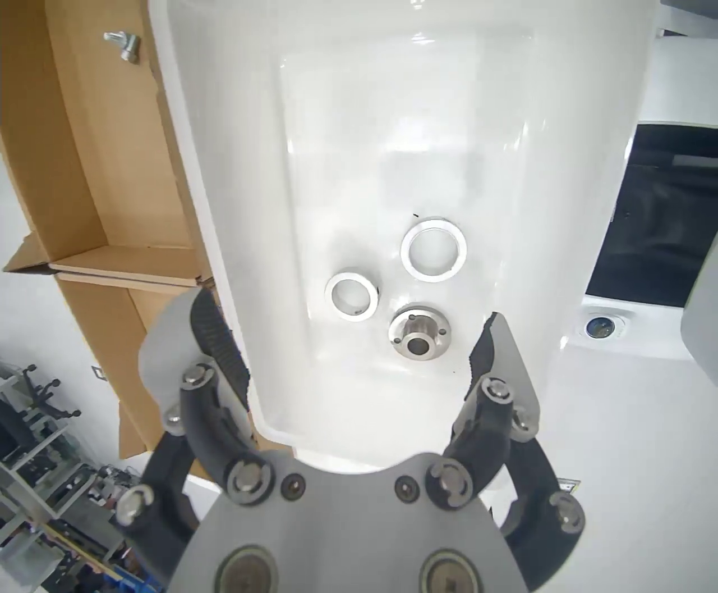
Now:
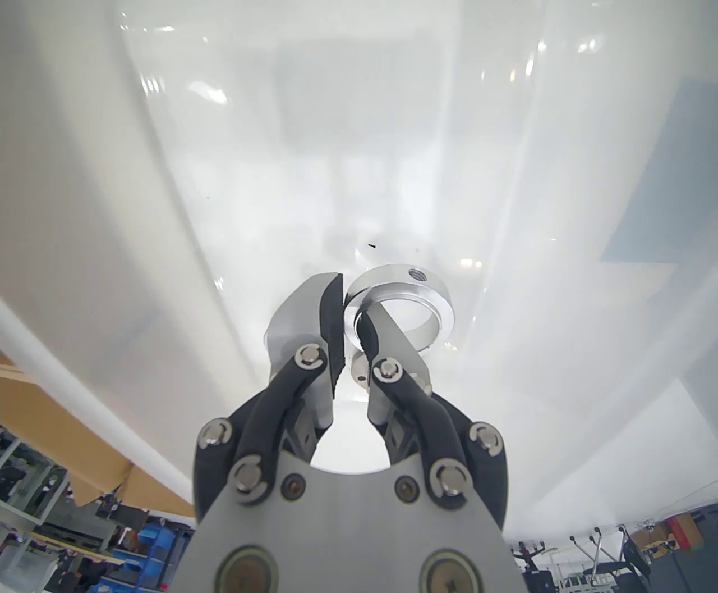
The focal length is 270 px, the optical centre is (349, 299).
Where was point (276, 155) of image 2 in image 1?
[359, 147]
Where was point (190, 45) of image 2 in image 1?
[319, 80]
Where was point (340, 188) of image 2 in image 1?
[398, 170]
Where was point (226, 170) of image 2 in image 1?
[325, 157]
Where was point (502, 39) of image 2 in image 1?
[508, 74]
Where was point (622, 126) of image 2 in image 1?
[603, 127]
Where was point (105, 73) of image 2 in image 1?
[264, 94]
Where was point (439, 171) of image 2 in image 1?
[468, 159]
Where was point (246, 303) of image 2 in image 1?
[317, 261]
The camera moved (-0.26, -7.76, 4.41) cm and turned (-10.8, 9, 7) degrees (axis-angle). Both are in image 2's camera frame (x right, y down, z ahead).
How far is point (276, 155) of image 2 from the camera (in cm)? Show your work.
In image 1: (359, 147)
Lens distortion: small
Without the rotation = (359, 147) rotated by (10.8, -9, -7) degrees = (290, 71)
Shift in y = 71 - 155 = -84 px
Pixels from centre = 71 - 299 = -228 px
Depth = (focal length * move down - pixels from centre * move ahead) / shift = (270 * (-7.76) - (-228) * 4.41) / (-84) = (-2095.2 - (-1005.48)) / (-84) = -1089.72 / (-84) = 13.0 cm
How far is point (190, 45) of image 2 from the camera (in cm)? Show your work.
In image 1: (319, 80)
Lens distortion: too large to triangulate
Estimated depth ~ 10.3 cm
